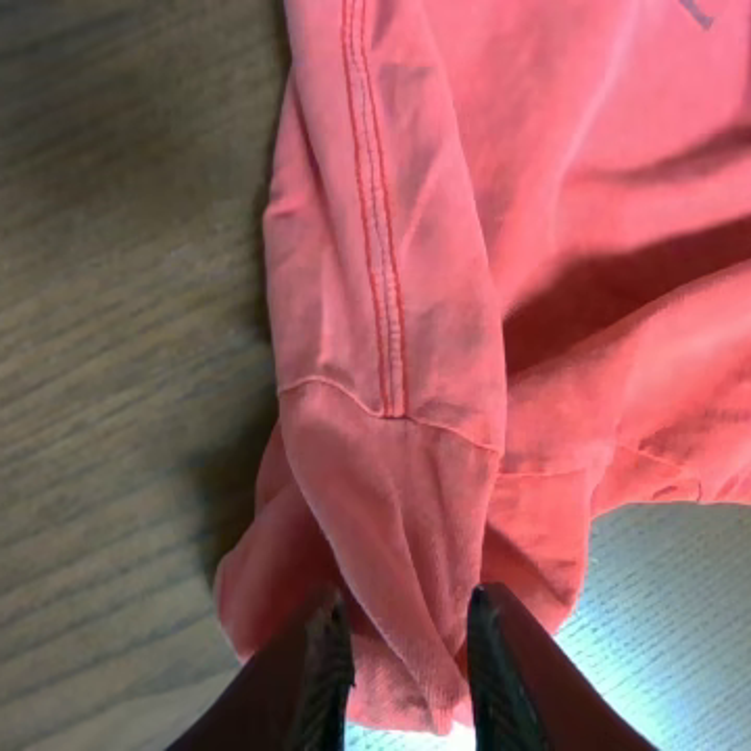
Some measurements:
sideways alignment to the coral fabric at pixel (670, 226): Right by 9cm.
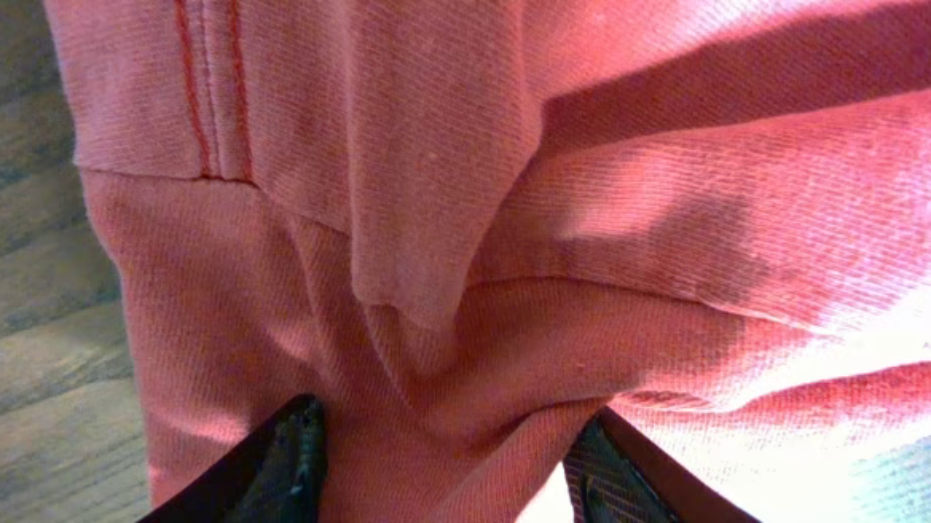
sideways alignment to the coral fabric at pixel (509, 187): Right by 1cm.
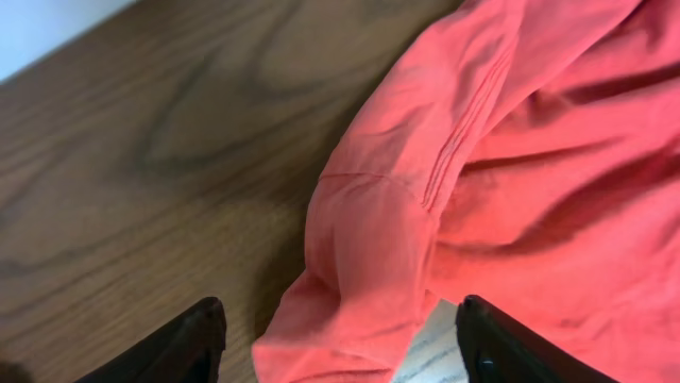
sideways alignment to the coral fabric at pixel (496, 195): Right by 10cm.
